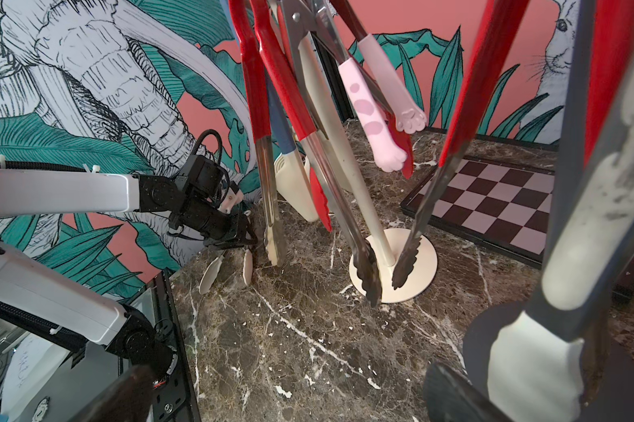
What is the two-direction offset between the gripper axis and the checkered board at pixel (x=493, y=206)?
31.2cm to the right; 7.4cm down.
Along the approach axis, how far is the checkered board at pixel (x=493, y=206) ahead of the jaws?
31.4cm.
